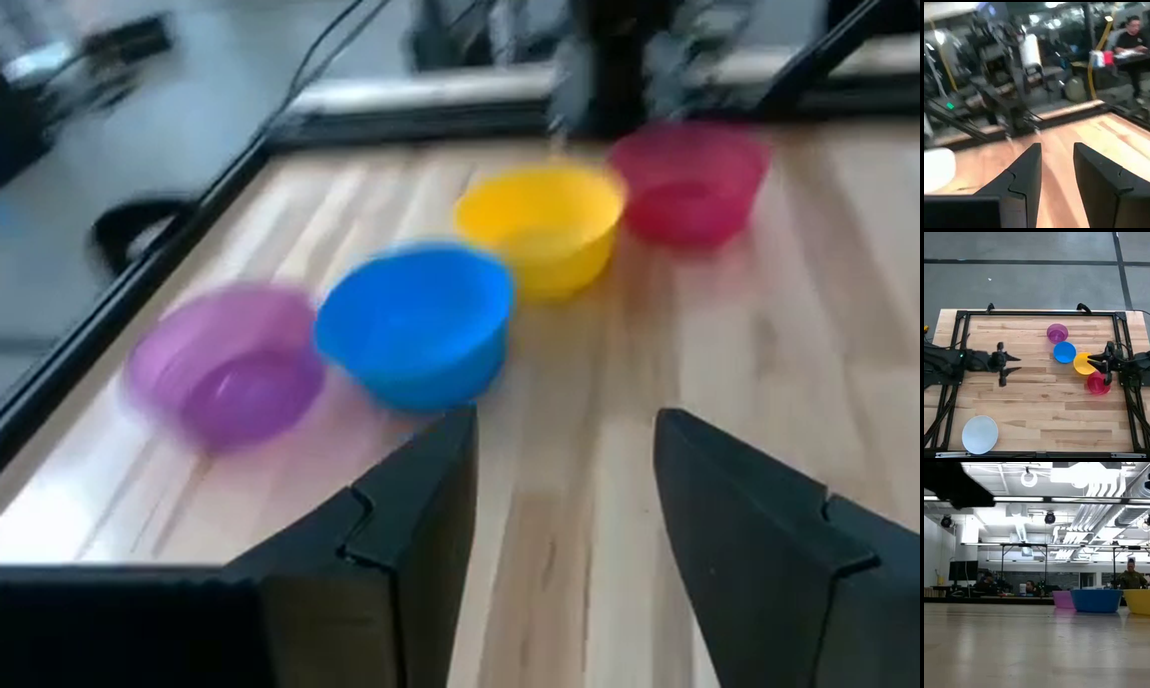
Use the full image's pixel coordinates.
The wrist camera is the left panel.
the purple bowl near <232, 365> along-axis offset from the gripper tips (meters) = 0.318
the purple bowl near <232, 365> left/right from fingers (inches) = left: 8.2
